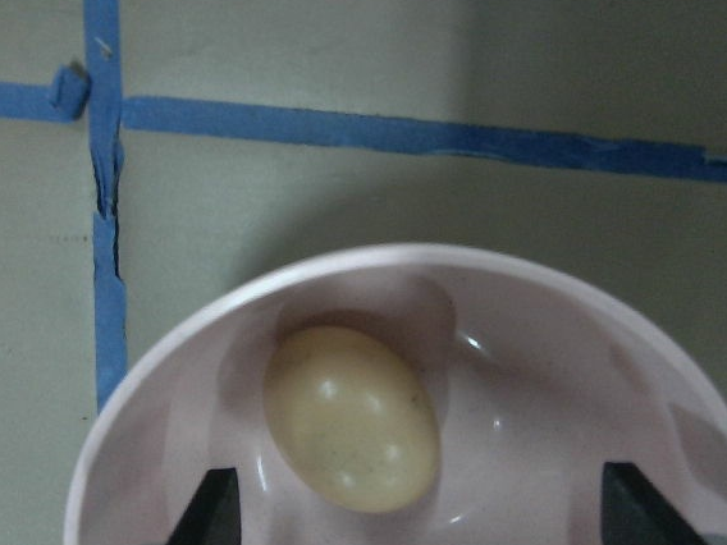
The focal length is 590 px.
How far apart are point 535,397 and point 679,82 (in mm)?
100

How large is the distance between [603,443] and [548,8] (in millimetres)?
122

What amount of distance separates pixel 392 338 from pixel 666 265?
0.286ft

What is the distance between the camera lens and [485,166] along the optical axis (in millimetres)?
173

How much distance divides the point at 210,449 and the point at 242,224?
68mm

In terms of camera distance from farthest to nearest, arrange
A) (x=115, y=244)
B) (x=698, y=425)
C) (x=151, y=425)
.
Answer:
(x=115, y=244)
(x=151, y=425)
(x=698, y=425)

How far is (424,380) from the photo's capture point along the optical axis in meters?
0.185

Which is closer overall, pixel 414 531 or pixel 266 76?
pixel 266 76

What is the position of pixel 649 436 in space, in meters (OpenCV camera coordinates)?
(0.072, 0.042, 0.149)

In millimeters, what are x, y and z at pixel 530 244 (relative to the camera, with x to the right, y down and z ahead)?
(51, -8, 180)

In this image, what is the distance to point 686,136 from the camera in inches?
6.72

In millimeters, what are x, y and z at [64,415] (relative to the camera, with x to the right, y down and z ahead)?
(-99, 47, 198)

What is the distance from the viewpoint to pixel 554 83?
0.167 metres

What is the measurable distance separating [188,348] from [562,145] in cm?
11.8

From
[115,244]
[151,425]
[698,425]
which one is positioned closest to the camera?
[698,425]

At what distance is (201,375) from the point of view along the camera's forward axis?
0.549 feet

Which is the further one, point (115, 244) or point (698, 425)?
point (115, 244)

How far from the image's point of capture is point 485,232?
17.9cm

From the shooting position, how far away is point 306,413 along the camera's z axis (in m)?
0.162

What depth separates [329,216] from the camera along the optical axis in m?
0.178

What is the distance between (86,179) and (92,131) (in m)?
0.015

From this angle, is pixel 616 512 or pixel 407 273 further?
pixel 407 273

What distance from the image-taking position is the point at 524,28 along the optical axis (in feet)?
0.536
